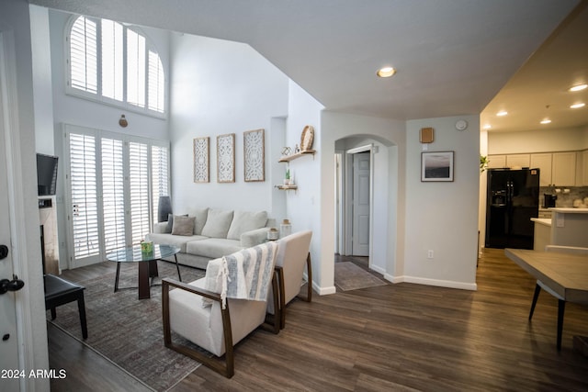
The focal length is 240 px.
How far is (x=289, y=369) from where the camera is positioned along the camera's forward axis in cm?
184

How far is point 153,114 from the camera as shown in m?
5.42

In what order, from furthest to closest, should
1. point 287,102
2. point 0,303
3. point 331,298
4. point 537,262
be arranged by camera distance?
point 287,102 > point 331,298 > point 537,262 > point 0,303

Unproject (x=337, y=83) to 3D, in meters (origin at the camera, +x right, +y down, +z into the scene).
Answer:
(0.40, -1.05, 2.27)

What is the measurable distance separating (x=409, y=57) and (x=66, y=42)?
527cm

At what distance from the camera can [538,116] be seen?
4230 millimetres

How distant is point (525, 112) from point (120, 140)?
7.19m

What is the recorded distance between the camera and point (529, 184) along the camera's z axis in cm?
518

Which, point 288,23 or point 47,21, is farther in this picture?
point 47,21

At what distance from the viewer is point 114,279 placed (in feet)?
11.8

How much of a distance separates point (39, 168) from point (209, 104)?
331cm

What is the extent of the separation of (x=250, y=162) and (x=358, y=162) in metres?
2.14

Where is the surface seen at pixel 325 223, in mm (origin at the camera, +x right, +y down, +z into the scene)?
(409, 356, 3160)

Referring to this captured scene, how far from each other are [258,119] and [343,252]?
3.10 metres

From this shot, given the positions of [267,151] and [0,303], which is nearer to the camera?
[0,303]

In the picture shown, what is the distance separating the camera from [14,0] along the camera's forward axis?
1162mm

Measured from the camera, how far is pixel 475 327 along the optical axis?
239 cm

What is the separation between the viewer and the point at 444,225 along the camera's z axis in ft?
11.0

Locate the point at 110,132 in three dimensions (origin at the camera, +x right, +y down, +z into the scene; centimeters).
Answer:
(-340, -118, 454)

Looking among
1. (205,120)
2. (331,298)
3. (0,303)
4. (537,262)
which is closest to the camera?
(0,303)

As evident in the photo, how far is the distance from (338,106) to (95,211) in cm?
449

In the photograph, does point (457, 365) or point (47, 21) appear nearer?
point (457, 365)

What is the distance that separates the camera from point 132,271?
3902 mm
